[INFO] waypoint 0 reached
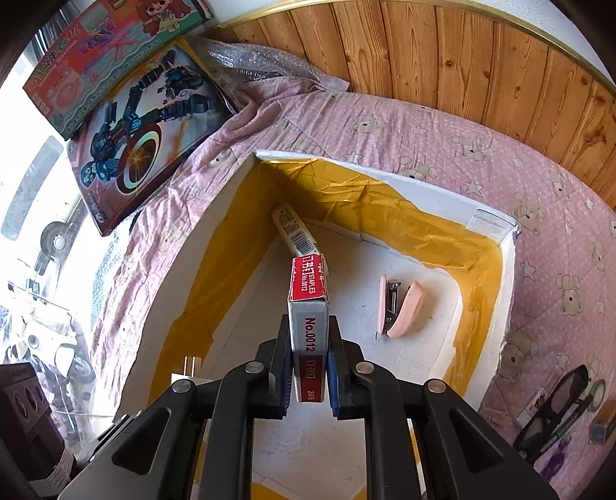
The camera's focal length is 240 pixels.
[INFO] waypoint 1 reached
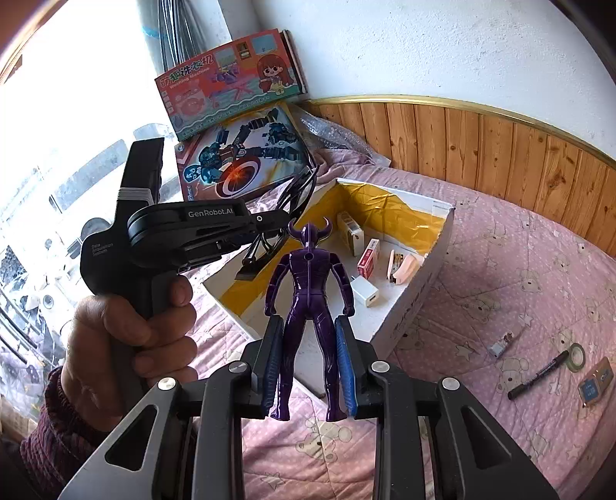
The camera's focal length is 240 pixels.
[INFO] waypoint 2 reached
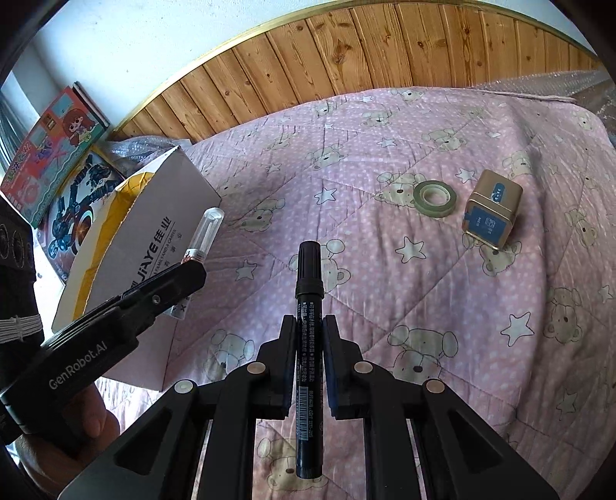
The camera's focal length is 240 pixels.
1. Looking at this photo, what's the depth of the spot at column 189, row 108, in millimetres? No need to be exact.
511
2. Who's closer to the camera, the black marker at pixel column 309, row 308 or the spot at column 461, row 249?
black marker at pixel column 309, row 308
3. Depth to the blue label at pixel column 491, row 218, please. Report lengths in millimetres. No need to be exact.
153
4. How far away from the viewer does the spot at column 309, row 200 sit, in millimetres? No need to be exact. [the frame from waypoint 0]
231
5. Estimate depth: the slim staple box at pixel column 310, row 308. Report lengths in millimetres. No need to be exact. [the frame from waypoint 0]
84
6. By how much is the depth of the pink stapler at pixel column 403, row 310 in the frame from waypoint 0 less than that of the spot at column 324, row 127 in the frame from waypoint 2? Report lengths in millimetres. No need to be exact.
176
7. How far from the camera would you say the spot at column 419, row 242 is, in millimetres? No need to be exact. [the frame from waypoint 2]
205
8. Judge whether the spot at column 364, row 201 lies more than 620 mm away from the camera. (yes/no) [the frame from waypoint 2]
No.
